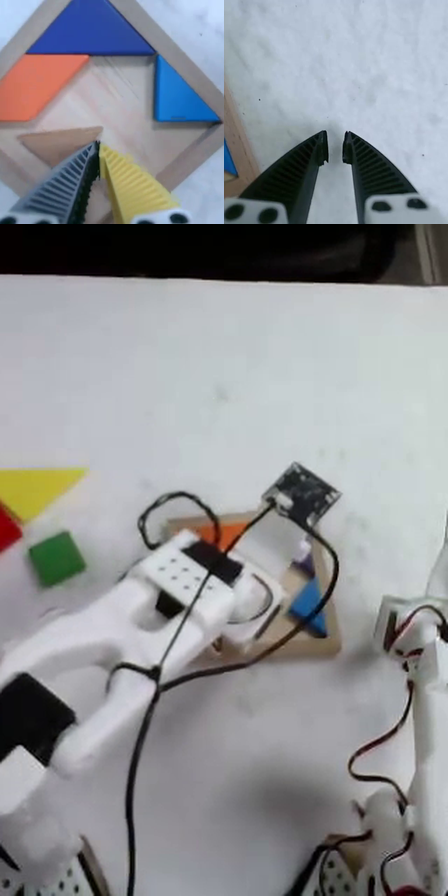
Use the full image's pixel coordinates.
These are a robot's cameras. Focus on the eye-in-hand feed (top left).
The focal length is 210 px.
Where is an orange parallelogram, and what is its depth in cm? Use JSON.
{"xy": [27, 87], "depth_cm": 11.9}
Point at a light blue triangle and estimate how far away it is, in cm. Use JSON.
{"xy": [176, 98], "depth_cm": 11.6}
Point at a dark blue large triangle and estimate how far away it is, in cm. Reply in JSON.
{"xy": [90, 30], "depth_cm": 11.3}
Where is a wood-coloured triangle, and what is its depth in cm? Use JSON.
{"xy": [50, 142], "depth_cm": 12.8}
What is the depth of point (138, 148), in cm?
12.8
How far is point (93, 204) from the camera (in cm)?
13.3
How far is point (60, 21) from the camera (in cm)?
11.3
